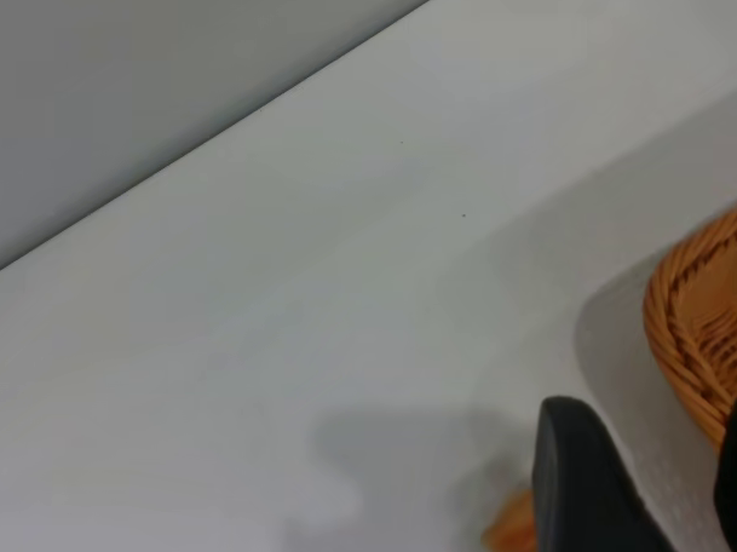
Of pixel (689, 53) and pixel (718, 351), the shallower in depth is pixel (718, 351).
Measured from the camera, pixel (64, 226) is 46.2 centimeters away.
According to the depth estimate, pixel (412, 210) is 42.4 centimeters from the camera.
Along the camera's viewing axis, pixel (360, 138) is 44.1 centimeters out.
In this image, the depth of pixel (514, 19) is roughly 45.0 centimeters.
